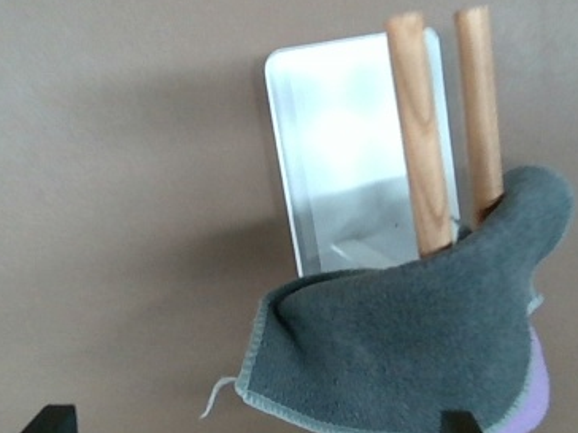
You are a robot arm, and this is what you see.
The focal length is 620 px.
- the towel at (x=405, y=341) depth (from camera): 10.4 inches.
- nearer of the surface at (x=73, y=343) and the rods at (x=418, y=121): The rods at (x=418, y=121).
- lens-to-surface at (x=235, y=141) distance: 14.1 inches.
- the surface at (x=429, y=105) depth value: 9.5 inches.
